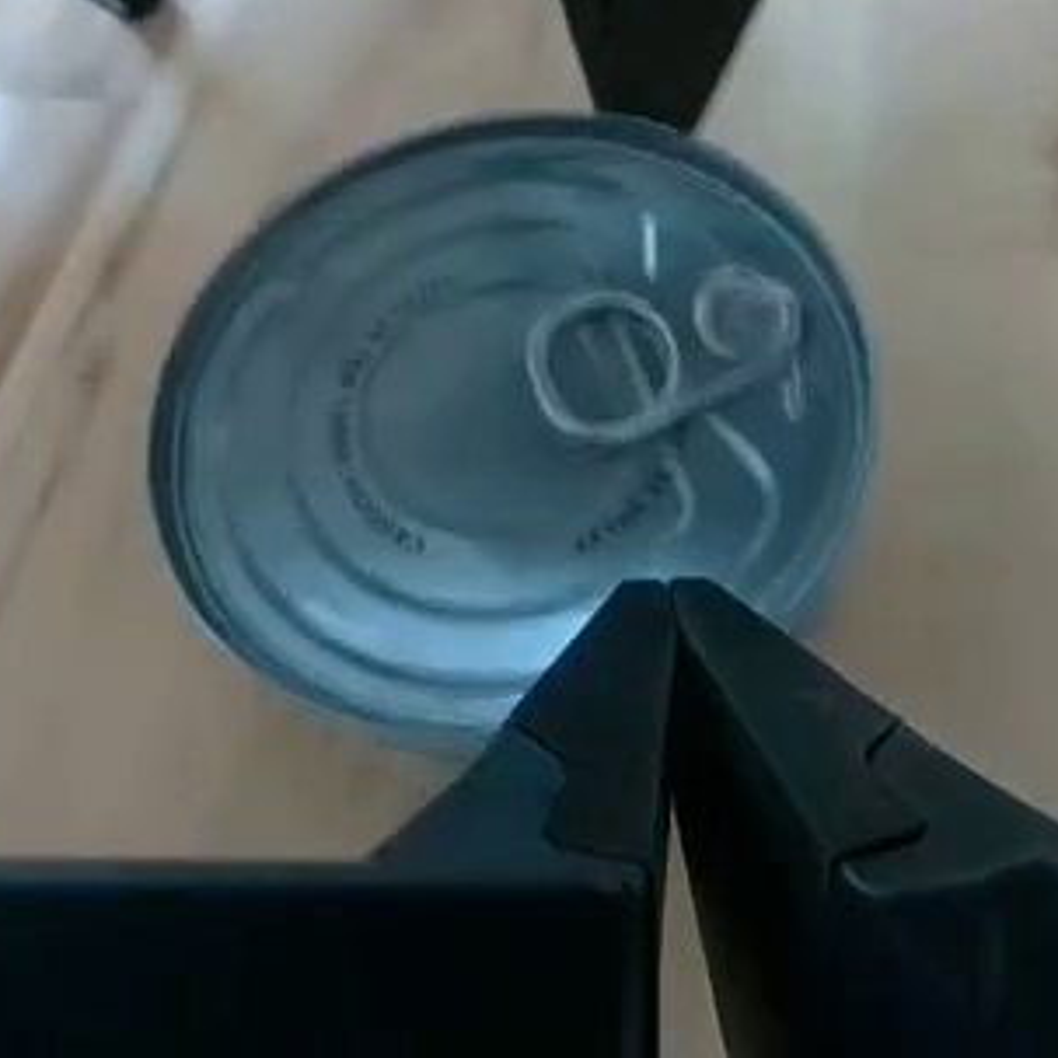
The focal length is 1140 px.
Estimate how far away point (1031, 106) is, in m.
0.188
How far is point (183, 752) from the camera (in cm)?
14.9
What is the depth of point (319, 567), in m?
0.126
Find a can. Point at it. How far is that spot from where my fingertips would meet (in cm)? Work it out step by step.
Where the fingertips would meet: at (678, 637), depth ~ 11.0 cm
Can: at (515, 399), depth ~ 13.1 cm
Forward = object depth - fingertip depth = 13.1 - 11.0 = 2.1 cm
Right of the fingertips ~ -1.7 cm
Down from the fingertips ~ -2.4 cm
Total distance = sqrt(forward**2 + right**2 + down**2) = sqrt(2.1**2 + (-1.7)**2 + (-2.4)**2) = 3.6 cm
